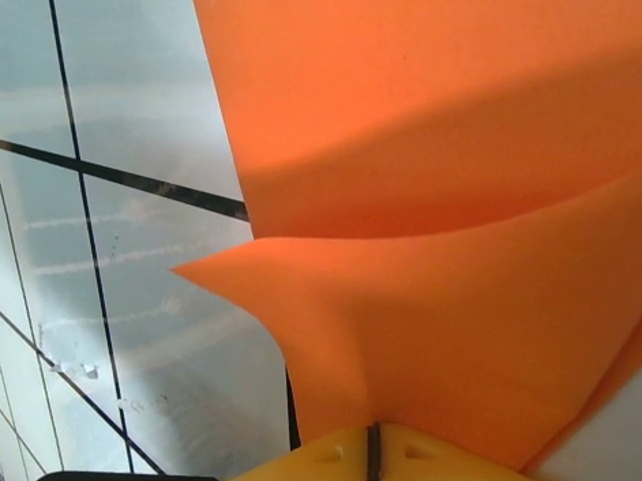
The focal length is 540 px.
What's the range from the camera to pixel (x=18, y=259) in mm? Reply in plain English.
The distance between the lens and pixel (x=18, y=259) is 258 mm.
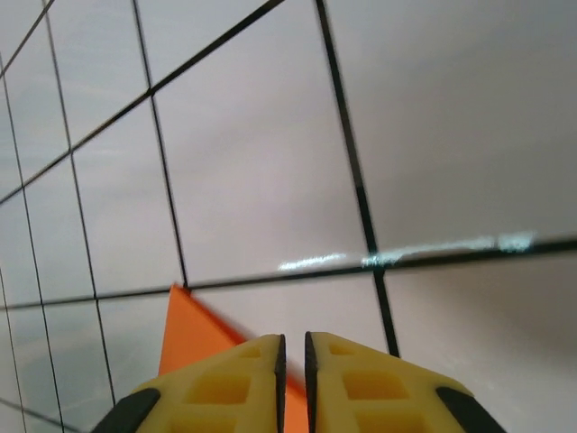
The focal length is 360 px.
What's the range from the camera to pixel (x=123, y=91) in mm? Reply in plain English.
The distance between the lens and pixel (x=123, y=91) is 193 mm.
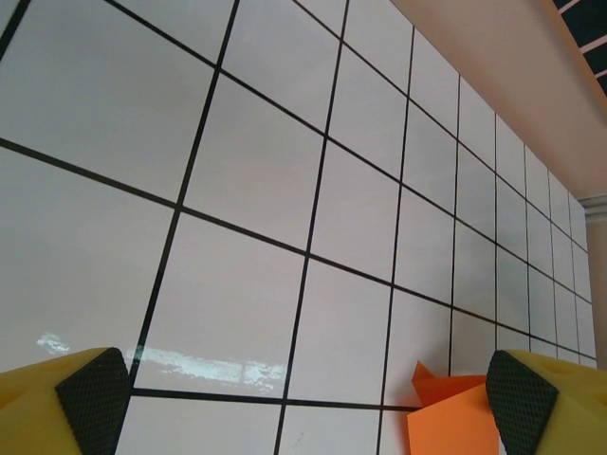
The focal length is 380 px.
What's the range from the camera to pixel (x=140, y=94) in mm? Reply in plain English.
The distance between the lens and pixel (x=140, y=94) is 213 mm.
